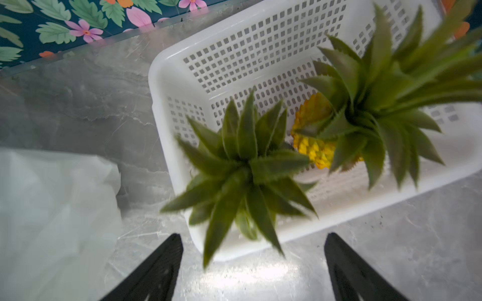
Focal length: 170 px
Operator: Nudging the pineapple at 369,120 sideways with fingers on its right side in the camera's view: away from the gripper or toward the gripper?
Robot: toward the gripper
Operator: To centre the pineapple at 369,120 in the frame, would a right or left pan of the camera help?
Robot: right
